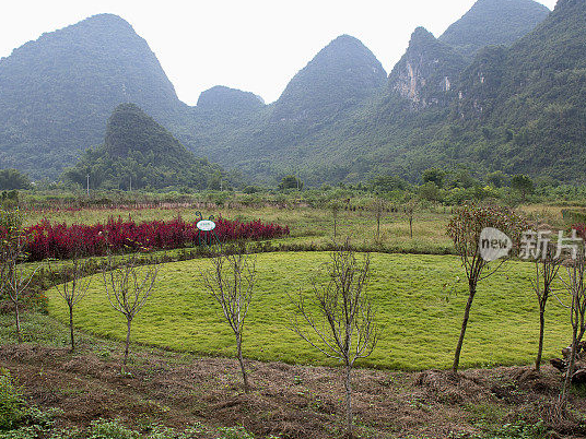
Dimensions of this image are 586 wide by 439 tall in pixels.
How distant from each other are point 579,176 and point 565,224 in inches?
1563

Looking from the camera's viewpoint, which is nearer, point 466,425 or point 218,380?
point 466,425

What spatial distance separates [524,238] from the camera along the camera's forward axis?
9189mm

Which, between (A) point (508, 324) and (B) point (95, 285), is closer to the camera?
(A) point (508, 324)

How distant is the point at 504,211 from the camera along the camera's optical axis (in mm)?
7524

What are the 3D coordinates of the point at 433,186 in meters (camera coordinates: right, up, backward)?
(12.18, 2.83, -39.15)

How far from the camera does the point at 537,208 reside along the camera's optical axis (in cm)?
3277

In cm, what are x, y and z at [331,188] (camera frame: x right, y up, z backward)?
(508, 401, -5902)

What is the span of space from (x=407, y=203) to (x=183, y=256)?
21.4 meters

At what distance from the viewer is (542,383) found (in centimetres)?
670

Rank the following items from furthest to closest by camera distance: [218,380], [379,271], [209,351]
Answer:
[379,271] → [209,351] → [218,380]

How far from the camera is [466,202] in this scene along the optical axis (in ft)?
25.1

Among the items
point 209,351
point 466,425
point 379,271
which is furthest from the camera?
point 379,271

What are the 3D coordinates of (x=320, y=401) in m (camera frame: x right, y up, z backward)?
(0.40, -2.60, -6.23)

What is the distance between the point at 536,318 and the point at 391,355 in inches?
190

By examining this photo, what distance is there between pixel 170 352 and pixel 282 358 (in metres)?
2.15

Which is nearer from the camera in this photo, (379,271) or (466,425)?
(466,425)

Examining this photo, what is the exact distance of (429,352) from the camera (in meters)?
8.52

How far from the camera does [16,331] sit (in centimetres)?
857

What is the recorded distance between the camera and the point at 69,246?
54.0 ft

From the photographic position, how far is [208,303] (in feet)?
37.5

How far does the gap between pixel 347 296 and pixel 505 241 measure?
11.1 ft

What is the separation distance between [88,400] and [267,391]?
97.4 inches
